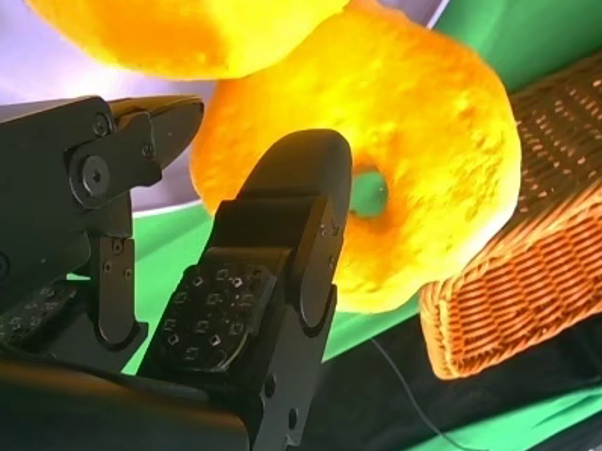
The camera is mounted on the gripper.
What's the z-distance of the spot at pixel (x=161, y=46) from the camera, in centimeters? Roughly 16.4 centimeters from the viewpoint.
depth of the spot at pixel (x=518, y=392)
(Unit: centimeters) The spot at pixel (x=518, y=392) sits about 78.5 centimeters away.
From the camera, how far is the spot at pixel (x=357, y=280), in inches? 7.5 inches.
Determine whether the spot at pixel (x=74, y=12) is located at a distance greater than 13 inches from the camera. No.
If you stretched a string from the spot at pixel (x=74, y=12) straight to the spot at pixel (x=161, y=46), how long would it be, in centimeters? Around 2.4 centimeters.
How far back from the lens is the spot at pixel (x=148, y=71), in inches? I'd estimate 6.8 inches.
